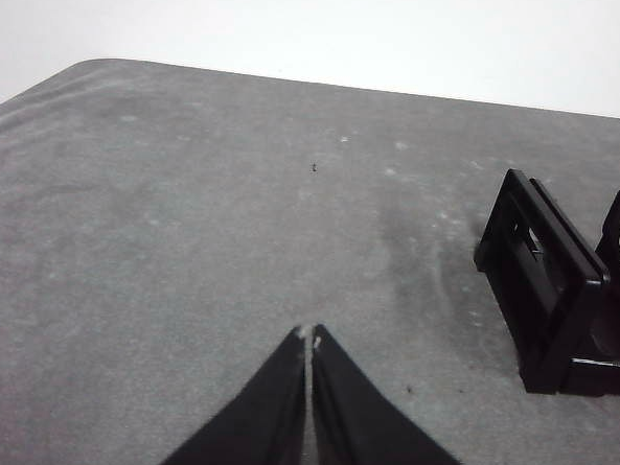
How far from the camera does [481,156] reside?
53.4 cm

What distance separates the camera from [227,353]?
0.870 ft

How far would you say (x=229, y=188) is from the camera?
41.8cm

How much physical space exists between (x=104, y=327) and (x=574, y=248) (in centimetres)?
25.7

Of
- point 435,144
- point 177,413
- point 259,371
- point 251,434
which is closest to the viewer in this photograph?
point 251,434

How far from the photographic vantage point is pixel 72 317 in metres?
0.276

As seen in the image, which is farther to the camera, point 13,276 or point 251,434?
point 13,276

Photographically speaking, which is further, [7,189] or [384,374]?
[7,189]

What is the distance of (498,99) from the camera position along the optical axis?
2.274 ft

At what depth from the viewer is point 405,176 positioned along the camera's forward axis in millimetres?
474

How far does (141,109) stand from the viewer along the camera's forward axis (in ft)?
1.797

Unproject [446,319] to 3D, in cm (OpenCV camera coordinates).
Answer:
(8.8, 5.6, 30.6)

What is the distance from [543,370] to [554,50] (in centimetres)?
54.9

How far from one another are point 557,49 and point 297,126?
15.20 inches

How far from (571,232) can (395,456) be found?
230 mm

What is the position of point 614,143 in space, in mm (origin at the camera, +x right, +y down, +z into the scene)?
(389, -114, 609)

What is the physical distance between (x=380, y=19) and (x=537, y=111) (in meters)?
0.267

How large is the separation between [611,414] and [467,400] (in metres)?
0.078

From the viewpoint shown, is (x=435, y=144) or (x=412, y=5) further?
(x=412, y=5)

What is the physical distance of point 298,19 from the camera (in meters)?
0.646

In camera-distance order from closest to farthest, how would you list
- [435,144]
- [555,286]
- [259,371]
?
[259,371] < [555,286] < [435,144]

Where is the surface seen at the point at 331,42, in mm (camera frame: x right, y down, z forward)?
(31, -266, 661)

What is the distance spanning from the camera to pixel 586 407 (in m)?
0.259
